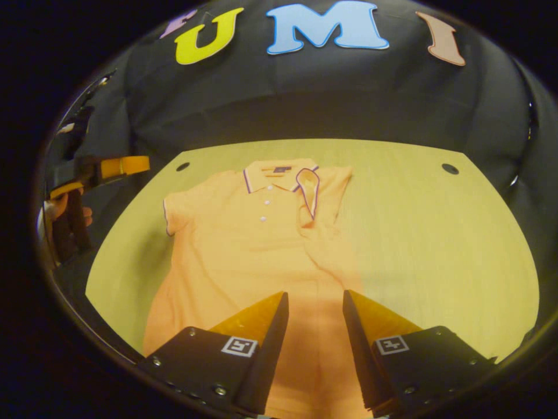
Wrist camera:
What's the z-distance of the shirt at x=244, y=250 from the camera (centimeters)? Just the number.
=> 27.3
The worktop at x=436, y=233 and point x=156, y=211: which one is nearer to the camera?
=> worktop at x=436, y=233
If I'm looking through this camera, how far away is point x=221, y=145 (centimeters)? Just the number.
=> 65.5
Range to point x=364, y=77 (centimeters)? Just the number.
=> 34.8
How far off is the shirt at x=244, y=250 from the worktop at x=436, y=233 (centimeters)? Just the number.
=> 30.8
What is the depth value of point x=250, y=343 (centimeters)? Just the number.
=> 6.9
From the camera, how far is point x=378, y=333 (centimeters)? Just the number.
=> 7.0
